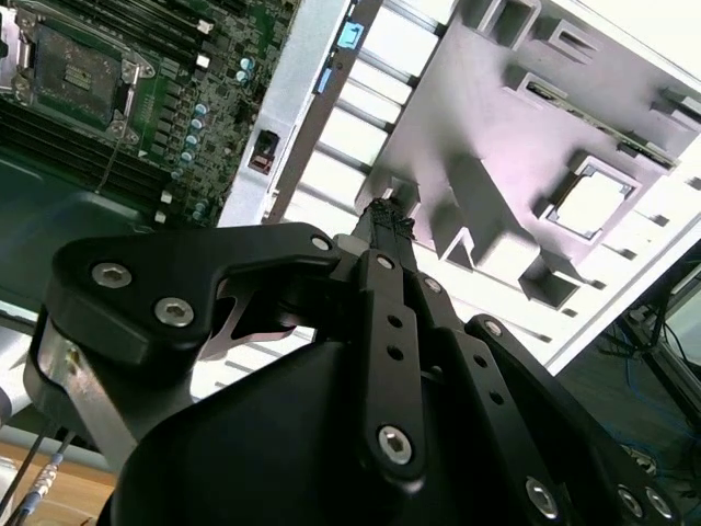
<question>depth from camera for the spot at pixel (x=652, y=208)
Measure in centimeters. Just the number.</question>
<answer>38</answer>
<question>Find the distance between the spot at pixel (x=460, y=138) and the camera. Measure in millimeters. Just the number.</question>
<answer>350</answer>
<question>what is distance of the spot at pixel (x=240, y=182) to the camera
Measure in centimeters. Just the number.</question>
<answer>20</answer>
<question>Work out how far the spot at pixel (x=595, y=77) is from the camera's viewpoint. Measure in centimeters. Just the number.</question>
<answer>32</answer>
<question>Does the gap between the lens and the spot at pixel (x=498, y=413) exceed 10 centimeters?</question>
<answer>no</answer>
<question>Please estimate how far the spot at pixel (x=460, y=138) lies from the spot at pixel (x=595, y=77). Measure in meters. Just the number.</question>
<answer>0.11</answer>
